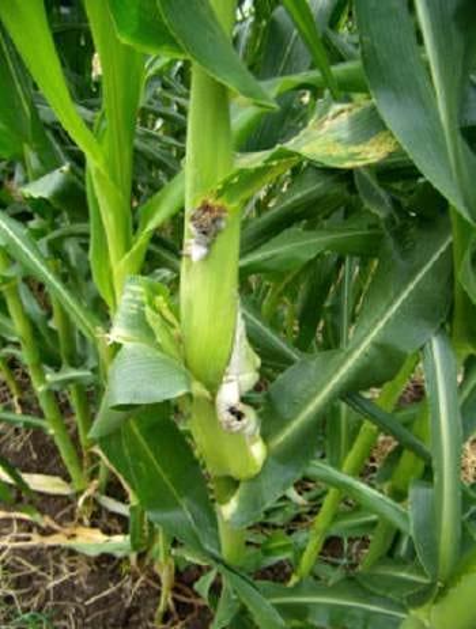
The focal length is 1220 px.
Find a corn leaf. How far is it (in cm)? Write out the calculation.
Position in the image: (352, 366)
Opposite edges: (230, 515), (450, 238)
Size in the image = √((450 − 230)² + (515 − 238)²) = 354 px
True size ≈ 27.0 cm
Distance = focal length × true size ÷ size in the image = 1220 × 27.0 ÷ 354 = 93.1 cm
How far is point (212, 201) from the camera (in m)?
0.81
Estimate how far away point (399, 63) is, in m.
0.81
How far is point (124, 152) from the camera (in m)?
0.89
